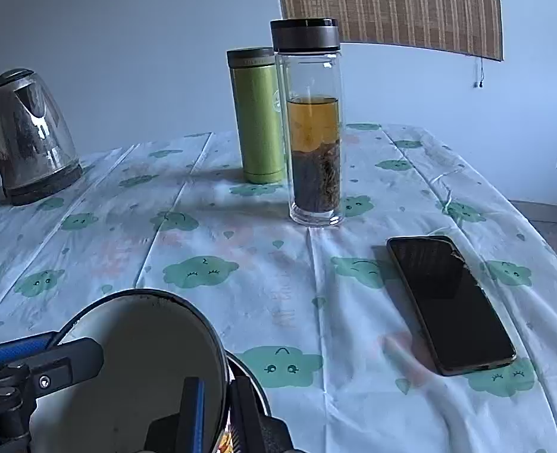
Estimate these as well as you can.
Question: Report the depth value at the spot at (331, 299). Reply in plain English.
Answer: Looking through the camera, the spot at (331, 299) is about 300 mm away.

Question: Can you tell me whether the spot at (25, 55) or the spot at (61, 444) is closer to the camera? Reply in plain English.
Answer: In this photo, of the spot at (25, 55) and the spot at (61, 444), the one closer to the camera is the spot at (61, 444).

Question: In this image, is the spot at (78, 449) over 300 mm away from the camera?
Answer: No.

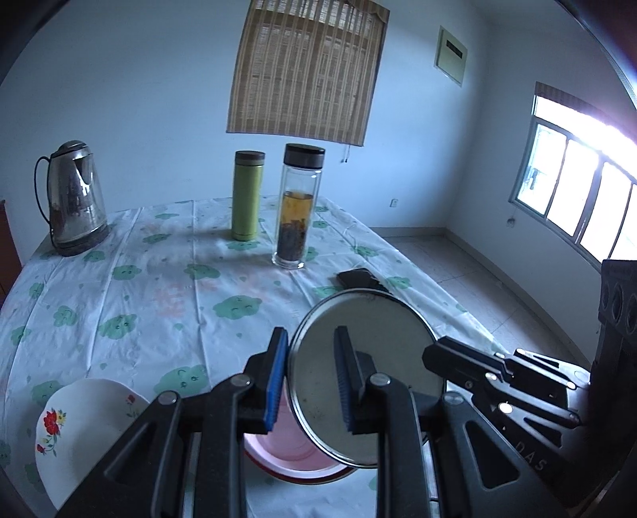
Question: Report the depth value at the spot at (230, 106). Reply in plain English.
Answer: Looking through the camera, the spot at (230, 106) is about 1357 mm away.

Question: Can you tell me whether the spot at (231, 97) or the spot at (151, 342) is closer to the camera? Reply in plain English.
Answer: In this photo, of the spot at (231, 97) and the spot at (151, 342), the one closer to the camera is the spot at (151, 342).

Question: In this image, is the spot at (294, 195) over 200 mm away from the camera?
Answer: Yes.

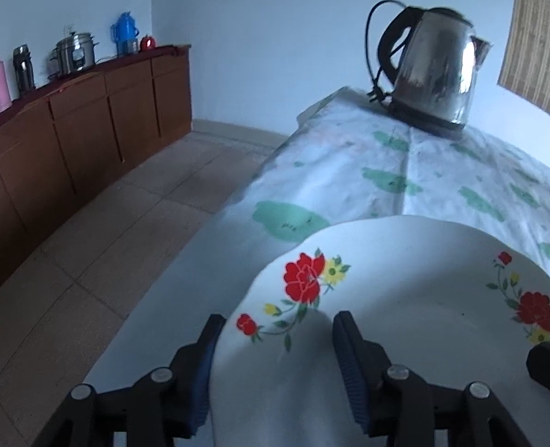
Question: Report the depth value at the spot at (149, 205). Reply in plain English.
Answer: Looking through the camera, the spot at (149, 205) is about 1495 mm away.

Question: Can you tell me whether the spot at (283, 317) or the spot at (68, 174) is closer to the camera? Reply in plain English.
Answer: In this photo, of the spot at (283, 317) and the spot at (68, 174), the one closer to the camera is the spot at (283, 317).

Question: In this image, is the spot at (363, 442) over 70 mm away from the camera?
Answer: Yes.

